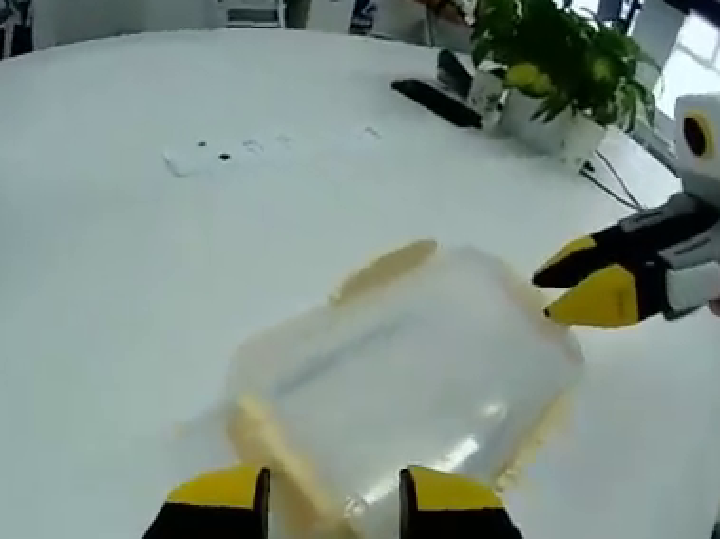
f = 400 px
[request] Next, the distance between the potted plant @ (565,55) and the spot at (489,4). Reply in plain English.
[reply] Estimated: 0.172 metres.
[request] farther from camera: the potted plant @ (565,55) than the white round table @ (19,308)?
[reply] Yes
[request] I wonder if the spot at (521,93) is further away from the camera than the spot at (439,241).
[reply] Yes
[request] Could you check which is nearer to the camera, the spot at (78,249) or the spot at (584,509)? Reply in plain English.
[reply] Closer: the spot at (584,509)
[request] How far does the spot at (4,291) lie from the point of view of this shot? Reply in plain English.
[reply] 0.192 metres, roughly.
[request] Does the spot at (213,133) fall at a range of less than 0.73 metres from the camera?
[reply] Yes
[request] Measure the spot at (78,249) to the white round table @ (19,308), straight line. Reply in plain English.
[reply] Straight line: 0.064 metres.
[request] What's the depth to the spot at (489,4)? Reply in plain English.
[reply] About 0.582 metres.
